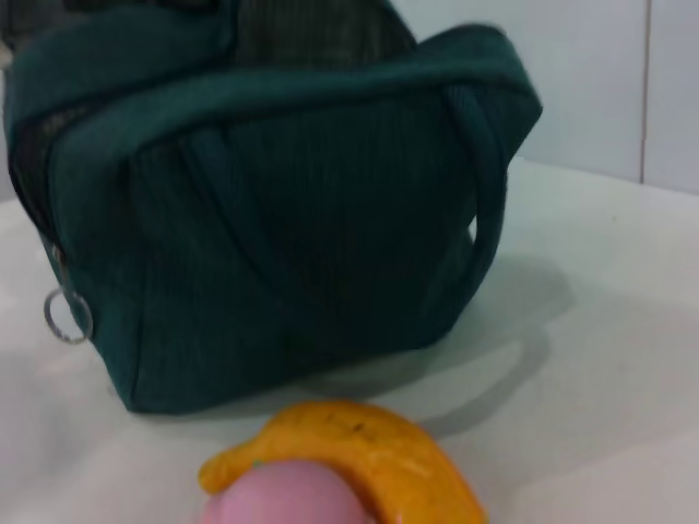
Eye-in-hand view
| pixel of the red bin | not in frame |
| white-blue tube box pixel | can't see any white-blue tube box |
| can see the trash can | no |
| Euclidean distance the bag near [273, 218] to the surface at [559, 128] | 35.5 centimeters |
